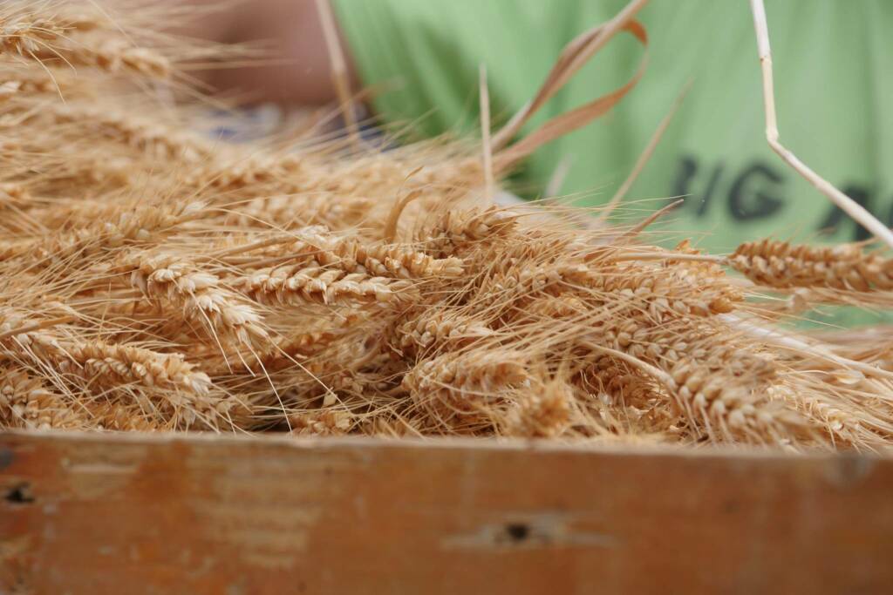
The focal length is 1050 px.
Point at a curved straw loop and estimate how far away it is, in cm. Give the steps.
Pixel: (559, 80)
Endpoints: (496, 168), (644, 2)
Apparent size = sqrt((644 - 496)**2 + (168 - 2)**2) = 222 px
Real size ~ 12.3 cm
Distance = focal length * real size / apparent size = 1050 * 12.3 / 222 = 58.2 cm
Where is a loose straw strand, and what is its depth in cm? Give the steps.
Pixel: (487, 134)
Endpoints: (481, 64), (490, 198)
Apparent size = sqrt((490 - 481)**2 + (198 - 64)**2) = 134 px
Real size ~ 6.8 cm
Distance = focal length * real size / apparent size = 1050 * 6.8 / 134 = 53.3 cm
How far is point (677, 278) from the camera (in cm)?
43.2
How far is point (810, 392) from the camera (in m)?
0.456
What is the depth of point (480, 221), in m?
0.452
